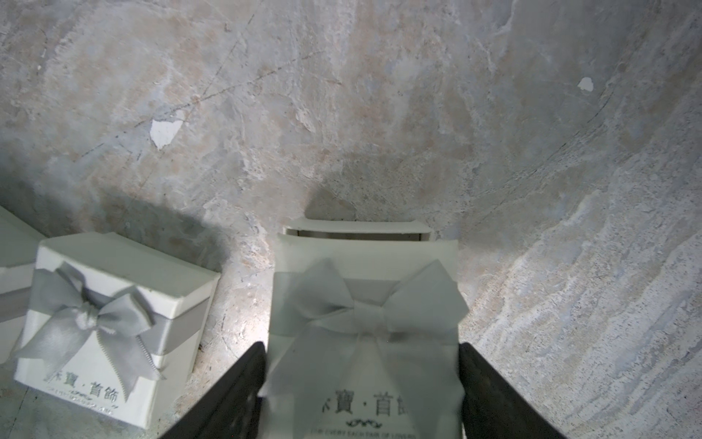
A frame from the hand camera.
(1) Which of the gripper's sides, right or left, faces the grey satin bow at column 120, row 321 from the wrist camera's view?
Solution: Left.
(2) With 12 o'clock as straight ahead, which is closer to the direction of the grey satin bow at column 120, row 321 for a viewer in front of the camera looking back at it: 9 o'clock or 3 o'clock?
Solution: 3 o'clock.
